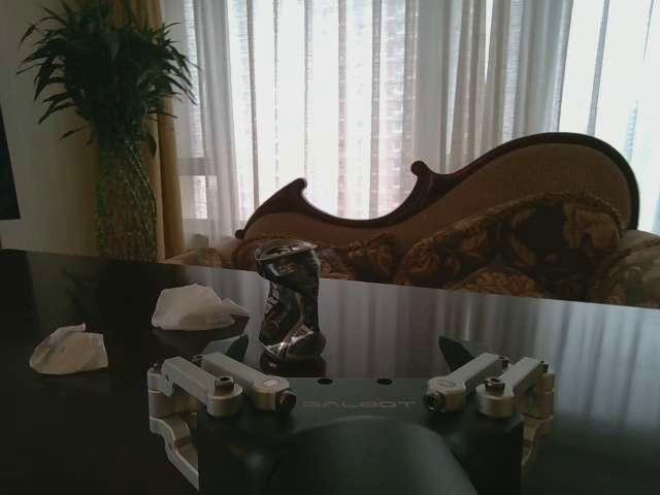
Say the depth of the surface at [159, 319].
It's about 41.0 centimetres away.
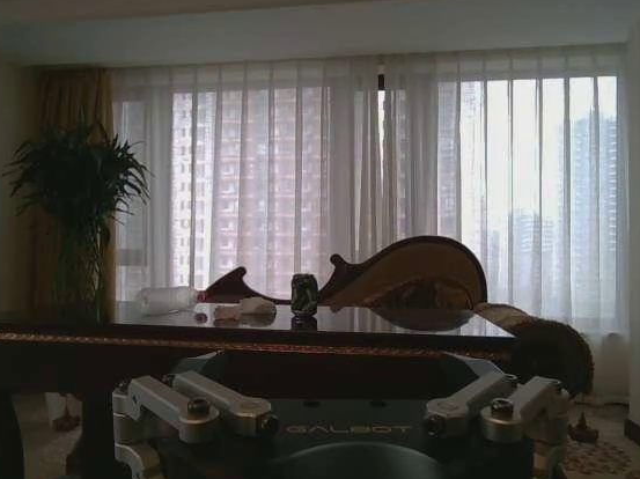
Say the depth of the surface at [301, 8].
It's about 233.0 centimetres away.
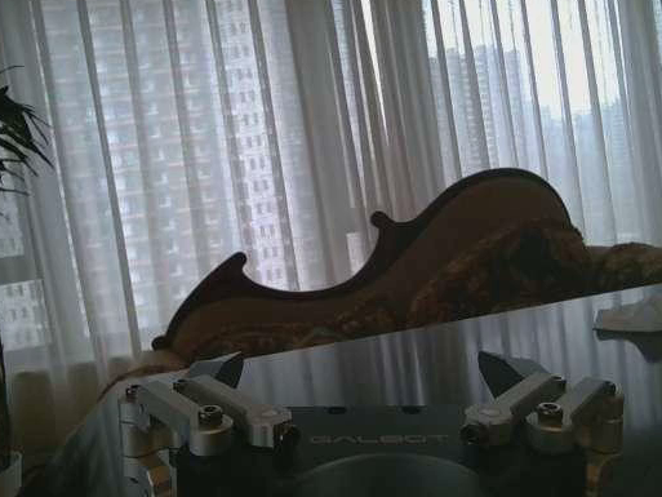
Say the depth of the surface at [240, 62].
It's about 240.4 centimetres away.
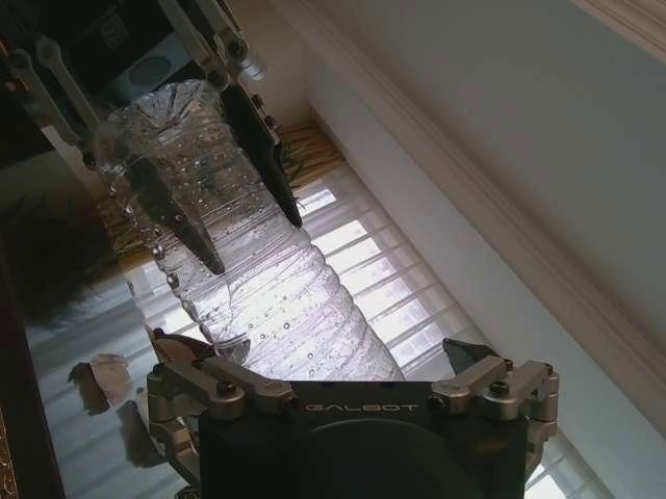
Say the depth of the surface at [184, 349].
It's about 184.7 centimetres away.
